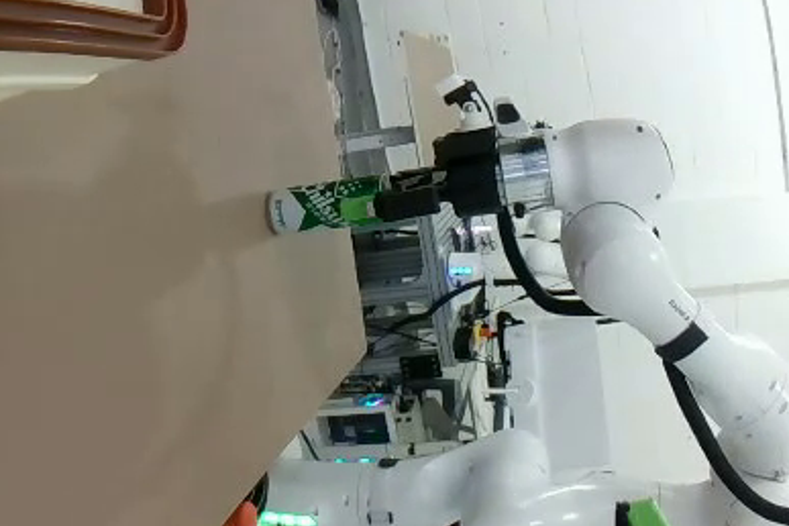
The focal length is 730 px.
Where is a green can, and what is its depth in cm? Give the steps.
Position in the image: (333, 202)
Endpoints: (267, 214), (374, 200)
Span in the image = sqrt((374 - 267)**2 + (214 - 200)**2) = 108 px
Real span ~ 12.0 cm
Depth = focal length * real span / span in the image = 730 * 12.0 / 108 = 81.1 cm
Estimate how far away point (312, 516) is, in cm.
96.2
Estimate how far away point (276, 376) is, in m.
0.79
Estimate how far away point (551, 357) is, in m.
2.75
